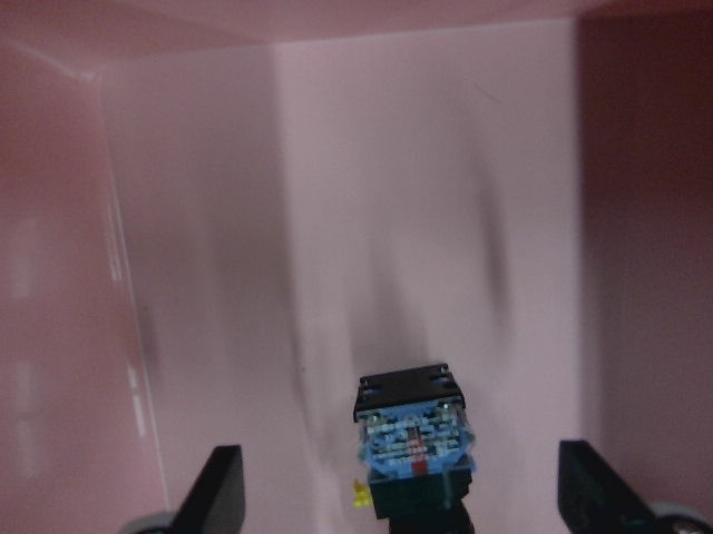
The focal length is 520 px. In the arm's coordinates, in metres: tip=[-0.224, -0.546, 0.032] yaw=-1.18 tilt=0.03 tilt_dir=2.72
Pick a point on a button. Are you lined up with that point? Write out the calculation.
Button: pixel (414, 439)
Going straight down, the gripper lands at: (397, 454)
Gap right in the picture ≈ 0.005 m
Gap up in the picture ≈ 0.004 m
Picture right, in the arm's axes = (cos(yaw), sin(yaw)) = (cos(-1.18), sin(-1.18)) = (0.381, -0.925)
Picture up, in the arm's axes = (-sin(yaw), cos(yaw)) = (0.925, 0.381)
Move = gap right × picture right + gap up × picture up = 0.005 × (0.381, -0.925) + 0.004 × (0.925, 0.381) = (0.006, -0.003) m
Target = tip + move = (-0.224, -0.546) + (0.006, -0.003) = (-0.218, -0.549) m
Distance to move = √(0.006² + (-0.003)²) = 0.007 m
Lined up (within 0.02 m)? 0.007 < 0.02, so yes
